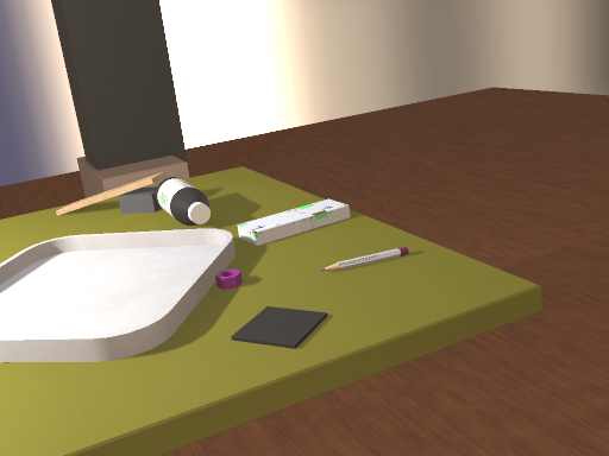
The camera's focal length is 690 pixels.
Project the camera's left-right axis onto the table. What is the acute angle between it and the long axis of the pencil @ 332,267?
17 deg
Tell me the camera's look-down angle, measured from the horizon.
18 deg
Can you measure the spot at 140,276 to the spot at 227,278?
13.3 cm
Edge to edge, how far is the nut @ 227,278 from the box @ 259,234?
11.1 cm
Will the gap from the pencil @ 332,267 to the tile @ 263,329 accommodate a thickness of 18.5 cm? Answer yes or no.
no
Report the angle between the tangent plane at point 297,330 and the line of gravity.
89 deg
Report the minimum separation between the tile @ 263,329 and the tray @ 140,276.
6.7 cm
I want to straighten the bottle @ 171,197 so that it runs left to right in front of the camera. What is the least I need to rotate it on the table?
65 deg
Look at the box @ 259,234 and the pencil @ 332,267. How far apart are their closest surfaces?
14.7 cm
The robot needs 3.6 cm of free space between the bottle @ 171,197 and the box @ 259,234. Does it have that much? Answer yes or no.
yes
